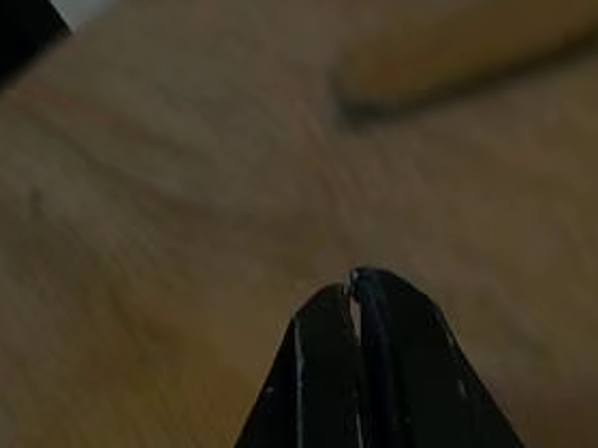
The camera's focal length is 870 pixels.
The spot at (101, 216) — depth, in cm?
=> 29.8
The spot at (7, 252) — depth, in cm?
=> 30.7
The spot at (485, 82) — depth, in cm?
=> 26.5
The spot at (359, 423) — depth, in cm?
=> 8.0
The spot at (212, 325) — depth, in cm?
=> 24.0
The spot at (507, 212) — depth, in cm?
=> 22.5
